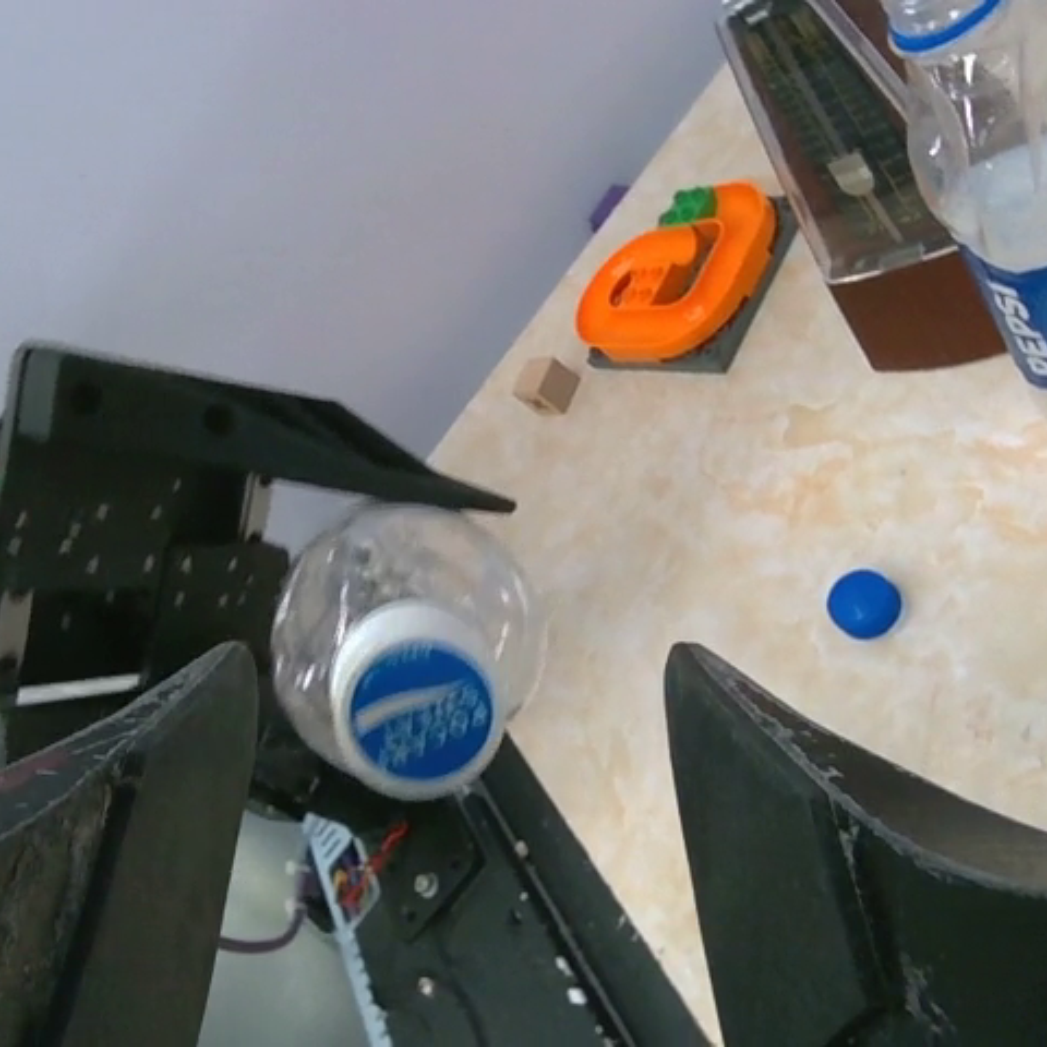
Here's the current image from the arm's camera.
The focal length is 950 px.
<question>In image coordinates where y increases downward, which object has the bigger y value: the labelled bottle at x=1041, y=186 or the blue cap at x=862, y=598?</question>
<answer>the blue cap</answer>
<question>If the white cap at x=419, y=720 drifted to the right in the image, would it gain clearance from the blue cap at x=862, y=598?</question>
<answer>no</answer>
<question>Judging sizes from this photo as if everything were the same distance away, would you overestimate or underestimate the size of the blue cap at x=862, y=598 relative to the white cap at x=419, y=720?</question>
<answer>underestimate</answer>
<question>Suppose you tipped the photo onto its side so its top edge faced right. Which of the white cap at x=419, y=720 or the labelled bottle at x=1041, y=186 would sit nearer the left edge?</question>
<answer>the white cap</answer>
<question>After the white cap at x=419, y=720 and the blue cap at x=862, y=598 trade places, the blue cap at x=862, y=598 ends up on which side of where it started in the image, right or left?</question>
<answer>left</answer>
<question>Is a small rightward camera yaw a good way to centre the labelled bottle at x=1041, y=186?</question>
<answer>yes</answer>
